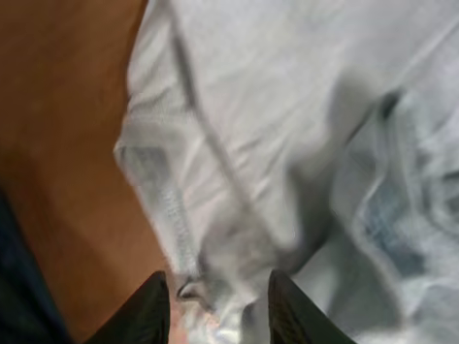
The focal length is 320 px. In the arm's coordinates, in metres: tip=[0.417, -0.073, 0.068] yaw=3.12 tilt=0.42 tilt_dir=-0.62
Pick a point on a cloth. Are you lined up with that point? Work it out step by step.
Cloth: at (305, 177)
Spot straight below the gripper: (269, 211)
Error right in the image ≈ 0.017 m
Error up in the image ≈ 0.019 m
Image right, in the arm's axes = (cos(yaw), sin(yaw)) = (cos(3.12), sin(3.12)) = (-1.000, 0.022)
Image up, in the arm's axes = (-sin(yaw), cos(yaw)) = (-0.022, -1.000)
Move = error right * image right + error up * image up = 0.017 * (-1.000, 0.022) + 0.019 * (-0.022, -1.000) = (-0.017, -0.019) m
New position = tip + move = (0.417, -0.073) + (-0.017, -0.019) = (0.400, -0.092) m
Distance to move = sqrt((-0.017)^2 + (-0.019)^2) = 0.025 m
Lined up (within 0.02 m)? 0.025 >= 0.02, so no
